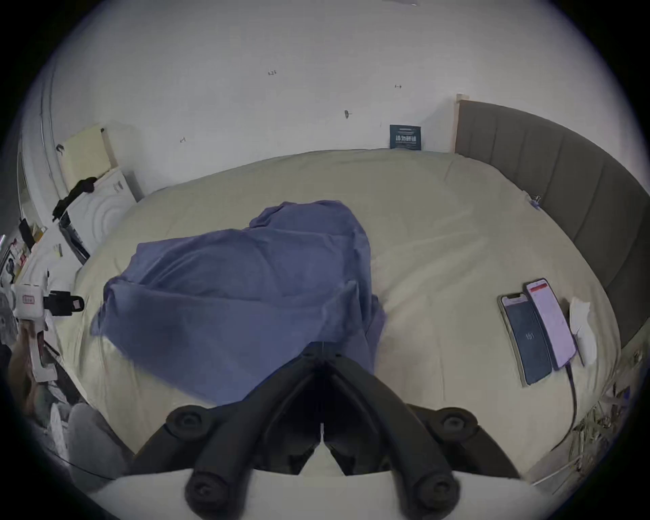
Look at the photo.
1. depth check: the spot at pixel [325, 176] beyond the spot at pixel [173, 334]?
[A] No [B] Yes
[B]
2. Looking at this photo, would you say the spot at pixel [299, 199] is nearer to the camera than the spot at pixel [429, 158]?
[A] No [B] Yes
[B]
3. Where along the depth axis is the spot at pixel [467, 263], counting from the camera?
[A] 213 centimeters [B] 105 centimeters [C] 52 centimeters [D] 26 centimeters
[D]
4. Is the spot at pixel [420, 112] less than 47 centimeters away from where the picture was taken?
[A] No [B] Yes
[A]
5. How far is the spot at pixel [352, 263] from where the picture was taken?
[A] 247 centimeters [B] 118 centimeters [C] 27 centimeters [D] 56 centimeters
[C]
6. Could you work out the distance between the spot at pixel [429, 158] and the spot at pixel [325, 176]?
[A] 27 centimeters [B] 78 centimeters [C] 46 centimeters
[C]
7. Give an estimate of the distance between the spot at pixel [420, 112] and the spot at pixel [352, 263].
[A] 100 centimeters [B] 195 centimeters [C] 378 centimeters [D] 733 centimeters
[A]
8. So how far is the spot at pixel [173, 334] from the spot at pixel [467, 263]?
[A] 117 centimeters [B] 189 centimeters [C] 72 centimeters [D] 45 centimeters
[D]
